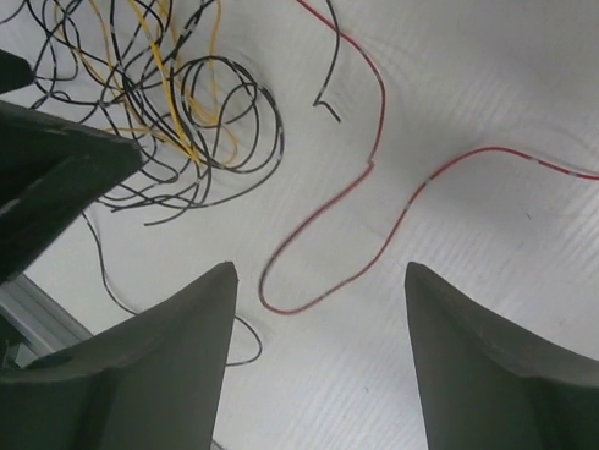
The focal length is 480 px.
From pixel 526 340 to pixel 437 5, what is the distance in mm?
159

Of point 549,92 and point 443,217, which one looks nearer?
point 549,92

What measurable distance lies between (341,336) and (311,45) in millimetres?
146

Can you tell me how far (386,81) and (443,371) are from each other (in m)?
0.14

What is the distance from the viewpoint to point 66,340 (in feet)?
1.12

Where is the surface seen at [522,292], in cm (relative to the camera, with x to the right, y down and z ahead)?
(10.0, 3.0, 20.6)

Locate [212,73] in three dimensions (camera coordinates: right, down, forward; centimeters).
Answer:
(-4.4, -7.8, 24.6)

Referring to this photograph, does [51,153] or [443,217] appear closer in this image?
[51,153]

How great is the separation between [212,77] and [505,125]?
0.477 feet

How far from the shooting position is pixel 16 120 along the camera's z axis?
0.493 ft

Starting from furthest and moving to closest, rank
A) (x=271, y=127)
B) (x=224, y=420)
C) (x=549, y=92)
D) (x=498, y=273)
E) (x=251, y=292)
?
(x=224, y=420)
(x=251, y=292)
(x=271, y=127)
(x=498, y=273)
(x=549, y=92)

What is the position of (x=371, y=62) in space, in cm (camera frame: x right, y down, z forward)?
(3.3, -7.3, 21.2)

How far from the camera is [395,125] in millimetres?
213

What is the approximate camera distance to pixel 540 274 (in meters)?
0.20

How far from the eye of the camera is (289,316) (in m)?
0.26

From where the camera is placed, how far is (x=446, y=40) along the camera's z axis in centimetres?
19.7

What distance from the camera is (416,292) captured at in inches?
5.26

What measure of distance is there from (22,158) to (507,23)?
0.18m

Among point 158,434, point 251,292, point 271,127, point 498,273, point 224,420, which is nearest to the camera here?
point 158,434

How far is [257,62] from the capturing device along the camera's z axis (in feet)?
0.77

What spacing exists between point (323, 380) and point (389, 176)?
11.8cm

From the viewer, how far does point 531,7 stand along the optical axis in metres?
0.18

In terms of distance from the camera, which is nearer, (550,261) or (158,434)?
(158,434)
